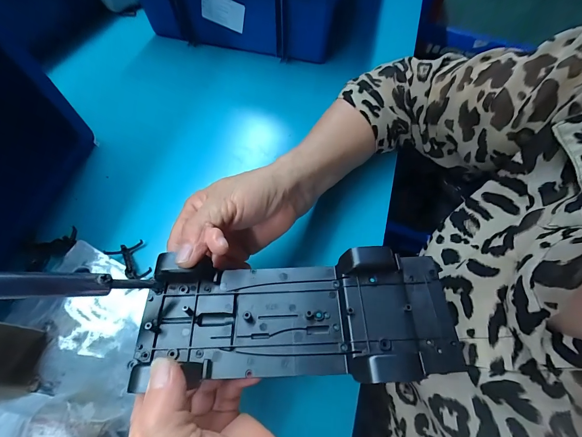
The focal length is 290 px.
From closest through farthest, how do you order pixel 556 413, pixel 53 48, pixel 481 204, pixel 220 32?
pixel 556 413
pixel 481 204
pixel 220 32
pixel 53 48

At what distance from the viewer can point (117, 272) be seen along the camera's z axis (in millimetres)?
290

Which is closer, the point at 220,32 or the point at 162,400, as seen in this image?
the point at 162,400

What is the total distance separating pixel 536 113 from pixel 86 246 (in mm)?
415

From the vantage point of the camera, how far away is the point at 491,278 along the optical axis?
22.5 cm

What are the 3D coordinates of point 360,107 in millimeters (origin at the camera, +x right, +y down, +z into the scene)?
(69, -111, 295)

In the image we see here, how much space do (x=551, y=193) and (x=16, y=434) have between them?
15.25 inches

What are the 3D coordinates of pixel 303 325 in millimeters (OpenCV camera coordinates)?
(8, 69, 189)

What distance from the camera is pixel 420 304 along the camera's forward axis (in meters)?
0.19

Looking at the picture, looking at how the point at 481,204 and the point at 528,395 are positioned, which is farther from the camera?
the point at 481,204

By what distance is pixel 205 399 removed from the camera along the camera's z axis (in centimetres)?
18.3

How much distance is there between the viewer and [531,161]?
223 mm

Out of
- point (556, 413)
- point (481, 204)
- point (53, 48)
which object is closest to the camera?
point (556, 413)

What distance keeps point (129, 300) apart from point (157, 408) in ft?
0.54

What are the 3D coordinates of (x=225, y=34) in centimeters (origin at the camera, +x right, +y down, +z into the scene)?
(-9.8, -27.5, 43.9)

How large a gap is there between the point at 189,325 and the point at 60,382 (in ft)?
0.50

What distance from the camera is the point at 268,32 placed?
421mm

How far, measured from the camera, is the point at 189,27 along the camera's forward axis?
17.29 inches

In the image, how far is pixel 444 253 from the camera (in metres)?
0.28

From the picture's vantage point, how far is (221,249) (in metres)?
0.19

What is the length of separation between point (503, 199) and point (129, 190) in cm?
62.2

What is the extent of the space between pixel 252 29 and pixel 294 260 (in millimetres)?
343

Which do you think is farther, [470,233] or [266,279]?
[470,233]
